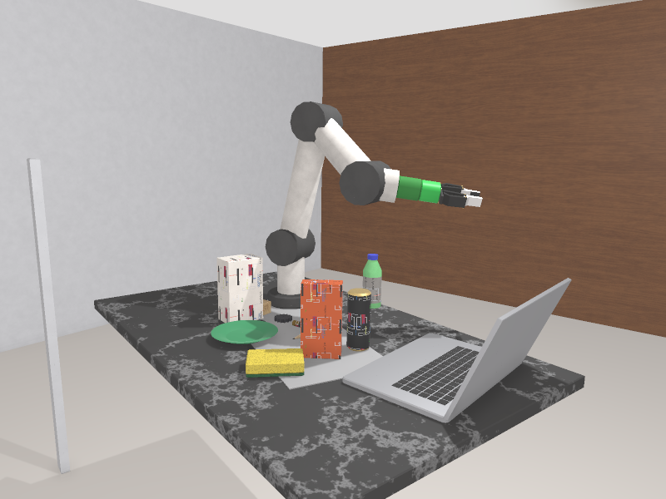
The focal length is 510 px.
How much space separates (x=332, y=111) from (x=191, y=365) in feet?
2.40

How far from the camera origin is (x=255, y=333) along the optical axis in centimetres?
121.7

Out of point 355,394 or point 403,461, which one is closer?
point 403,461

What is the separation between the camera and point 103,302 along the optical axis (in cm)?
146.8

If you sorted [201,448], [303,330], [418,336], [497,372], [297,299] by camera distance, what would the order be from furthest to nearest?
1. [201,448]
2. [297,299]
3. [418,336]
4. [303,330]
5. [497,372]

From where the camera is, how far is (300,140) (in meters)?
1.34

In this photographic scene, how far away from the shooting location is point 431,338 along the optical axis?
3.884 feet

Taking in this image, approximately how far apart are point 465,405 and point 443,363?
0.554 feet

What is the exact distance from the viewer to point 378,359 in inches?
41.80

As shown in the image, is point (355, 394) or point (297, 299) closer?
point (355, 394)

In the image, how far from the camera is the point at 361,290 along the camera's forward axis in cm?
112.8

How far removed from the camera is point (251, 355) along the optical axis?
3.371 ft

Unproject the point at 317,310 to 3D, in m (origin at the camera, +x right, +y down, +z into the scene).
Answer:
(-0.032, 0.129, 1.067)

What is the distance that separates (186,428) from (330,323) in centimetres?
181.2

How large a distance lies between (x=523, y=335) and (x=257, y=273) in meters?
0.67

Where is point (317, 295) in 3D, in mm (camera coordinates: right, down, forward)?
(-32, 97, 1060)

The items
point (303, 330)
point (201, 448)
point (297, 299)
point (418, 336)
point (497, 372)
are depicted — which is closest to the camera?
point (497, 372)

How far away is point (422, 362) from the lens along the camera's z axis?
1.05 meters

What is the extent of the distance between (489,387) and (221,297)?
68.9 cm

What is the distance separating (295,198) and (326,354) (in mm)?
475

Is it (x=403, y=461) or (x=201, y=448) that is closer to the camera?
(x=403, y=461)

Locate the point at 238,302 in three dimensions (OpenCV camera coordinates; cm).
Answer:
(-24.0, 13.4, 128.3)

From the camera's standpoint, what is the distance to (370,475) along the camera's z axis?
702mm
